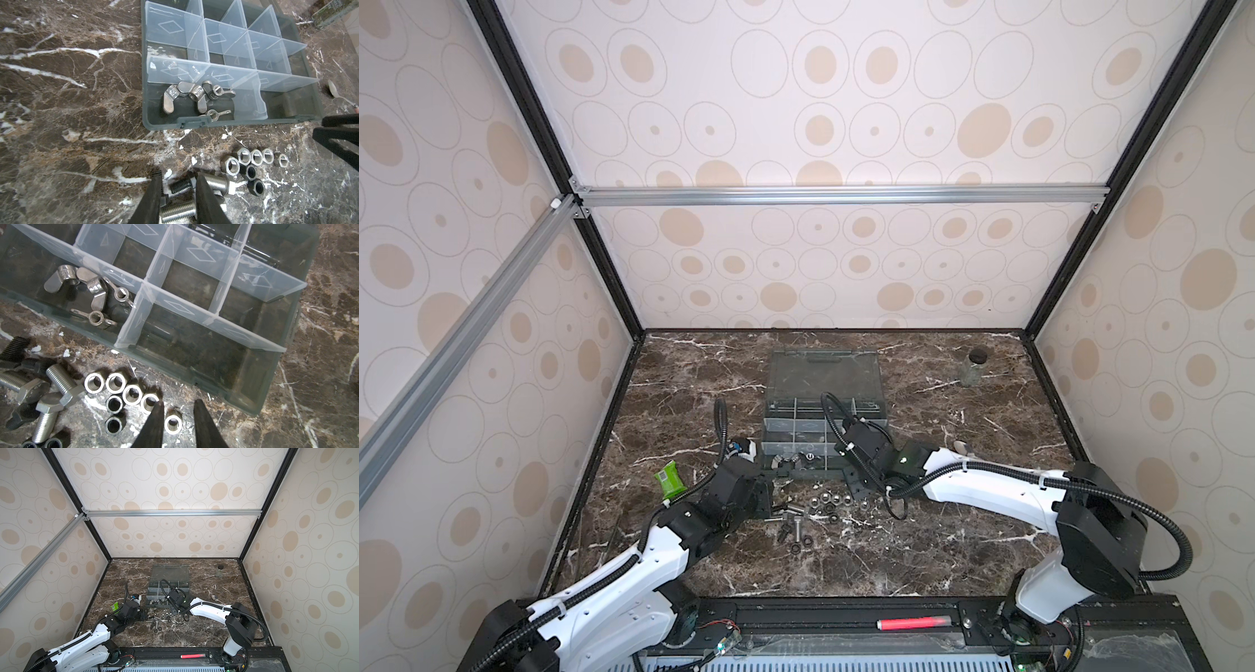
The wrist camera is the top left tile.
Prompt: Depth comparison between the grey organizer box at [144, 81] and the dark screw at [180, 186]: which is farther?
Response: the dark screw

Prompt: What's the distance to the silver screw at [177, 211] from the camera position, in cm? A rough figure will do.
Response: about 14 cm

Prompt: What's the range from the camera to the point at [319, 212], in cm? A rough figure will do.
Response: about 23 cm

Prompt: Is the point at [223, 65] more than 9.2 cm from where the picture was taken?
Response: yes

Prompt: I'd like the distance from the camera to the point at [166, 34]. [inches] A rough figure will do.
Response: about 7 in

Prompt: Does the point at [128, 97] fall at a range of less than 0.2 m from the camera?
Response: yes

